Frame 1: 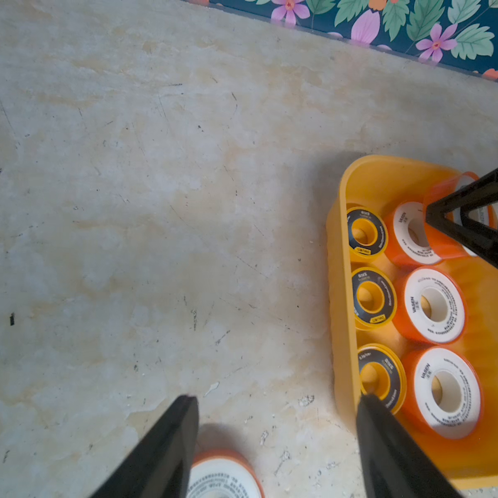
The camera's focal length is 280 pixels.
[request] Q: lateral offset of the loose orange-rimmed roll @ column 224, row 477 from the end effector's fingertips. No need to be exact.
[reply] Left 4 cm
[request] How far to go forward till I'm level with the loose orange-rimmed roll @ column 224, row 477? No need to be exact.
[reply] 4 cm
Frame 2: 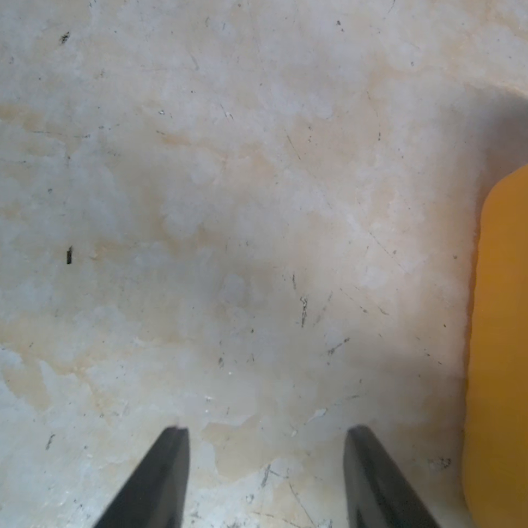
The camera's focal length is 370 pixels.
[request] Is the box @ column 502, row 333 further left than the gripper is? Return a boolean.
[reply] False
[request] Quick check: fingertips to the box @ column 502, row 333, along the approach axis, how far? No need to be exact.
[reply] 9 cm
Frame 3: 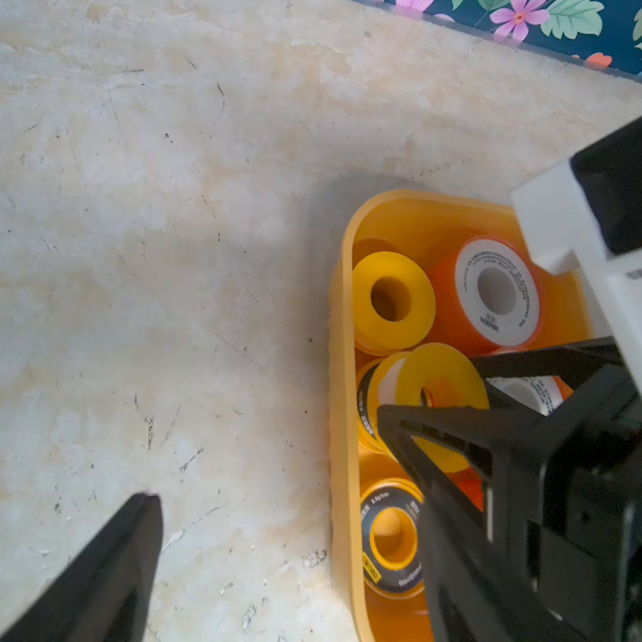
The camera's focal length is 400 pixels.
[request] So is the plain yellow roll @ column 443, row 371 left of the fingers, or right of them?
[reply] Right
